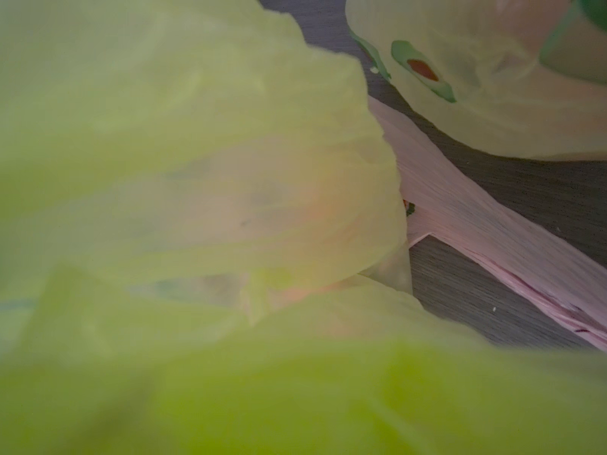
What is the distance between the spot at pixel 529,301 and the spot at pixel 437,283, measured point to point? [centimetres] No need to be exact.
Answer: 5
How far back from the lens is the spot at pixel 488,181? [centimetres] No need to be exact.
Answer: 20
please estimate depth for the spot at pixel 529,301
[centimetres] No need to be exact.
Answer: 18
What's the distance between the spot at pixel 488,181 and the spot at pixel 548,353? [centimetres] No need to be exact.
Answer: 11
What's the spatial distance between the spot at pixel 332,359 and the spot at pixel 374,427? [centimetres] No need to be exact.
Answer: 3
